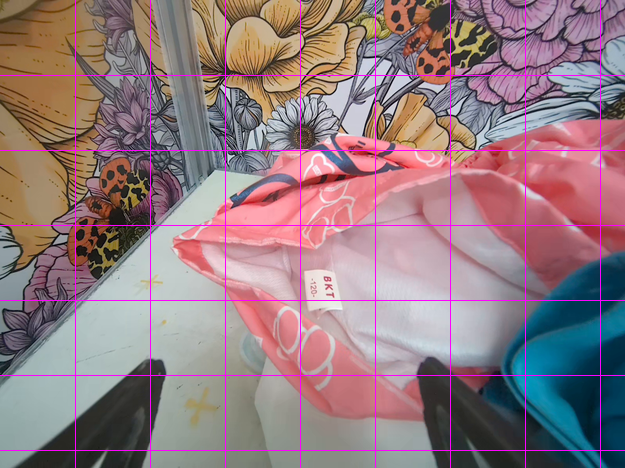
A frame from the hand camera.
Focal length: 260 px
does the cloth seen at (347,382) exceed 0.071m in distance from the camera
yes
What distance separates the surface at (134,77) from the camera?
roughly 0.324m
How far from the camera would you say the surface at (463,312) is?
roughly 0.136m
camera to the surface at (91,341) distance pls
roughly 0.213m
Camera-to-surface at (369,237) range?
roughly 0.189m
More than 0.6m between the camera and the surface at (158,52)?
no
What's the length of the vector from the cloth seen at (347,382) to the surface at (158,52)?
roughly 0.456m
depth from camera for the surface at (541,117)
roughly 0.385m
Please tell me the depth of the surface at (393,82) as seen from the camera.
roughly 0.385m
